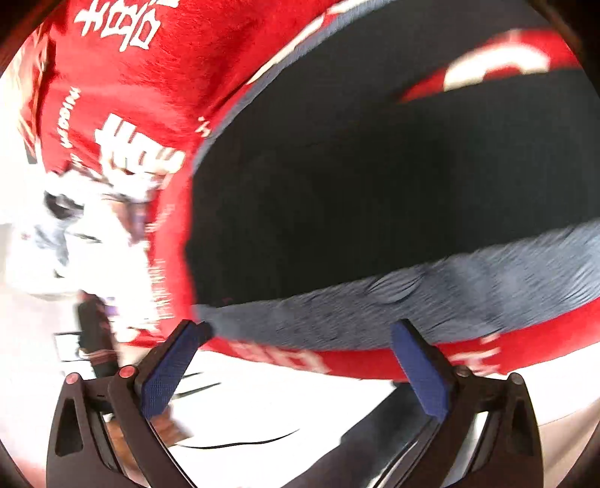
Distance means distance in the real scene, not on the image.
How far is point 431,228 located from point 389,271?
41 mm

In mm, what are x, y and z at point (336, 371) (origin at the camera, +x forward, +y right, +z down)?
(229, 45, 128)

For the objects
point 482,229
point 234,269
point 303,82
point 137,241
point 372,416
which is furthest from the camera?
point 137,241

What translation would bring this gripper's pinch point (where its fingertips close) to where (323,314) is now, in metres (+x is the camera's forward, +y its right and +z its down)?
(0.063, 0.023, 0.014)

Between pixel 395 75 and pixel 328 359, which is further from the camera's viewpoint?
pixel 328 359

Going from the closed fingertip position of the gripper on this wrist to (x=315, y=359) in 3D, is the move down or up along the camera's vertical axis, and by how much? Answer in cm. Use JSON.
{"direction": "down", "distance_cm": 8.0}

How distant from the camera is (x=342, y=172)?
169 mm

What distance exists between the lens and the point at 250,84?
31.1 cm

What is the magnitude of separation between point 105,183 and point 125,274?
318 mm

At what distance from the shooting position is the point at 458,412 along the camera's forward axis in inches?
1.70

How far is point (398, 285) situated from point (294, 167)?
0.138m

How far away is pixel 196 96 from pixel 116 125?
0.875 ft

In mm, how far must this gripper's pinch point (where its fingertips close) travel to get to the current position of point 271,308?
110

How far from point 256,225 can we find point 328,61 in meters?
0.197

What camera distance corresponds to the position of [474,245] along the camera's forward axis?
0.107m

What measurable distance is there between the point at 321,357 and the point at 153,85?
0.553 metres

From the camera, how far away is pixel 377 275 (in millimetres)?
155

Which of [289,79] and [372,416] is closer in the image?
[289,79]

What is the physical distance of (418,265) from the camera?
134 mm

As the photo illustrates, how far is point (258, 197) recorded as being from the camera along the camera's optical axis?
9.48 inches

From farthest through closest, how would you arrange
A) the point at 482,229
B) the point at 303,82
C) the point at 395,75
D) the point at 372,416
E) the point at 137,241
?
the point at 137,241
the point at 372,416
the point at 303,82
the point at 395,75
the point at 482,229

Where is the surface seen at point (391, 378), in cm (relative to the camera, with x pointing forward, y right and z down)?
(18.7, 9.3, 11.8)

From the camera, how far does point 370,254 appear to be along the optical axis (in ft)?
0.519

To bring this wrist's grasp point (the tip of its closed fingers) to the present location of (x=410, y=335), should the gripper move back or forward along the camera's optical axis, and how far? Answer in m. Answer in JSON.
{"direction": "back", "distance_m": 0.040}

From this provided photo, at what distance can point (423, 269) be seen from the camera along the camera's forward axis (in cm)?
13.2

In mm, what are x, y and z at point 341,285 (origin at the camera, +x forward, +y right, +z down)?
(176, 36, 23)

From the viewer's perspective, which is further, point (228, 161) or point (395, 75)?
point (228, 161)
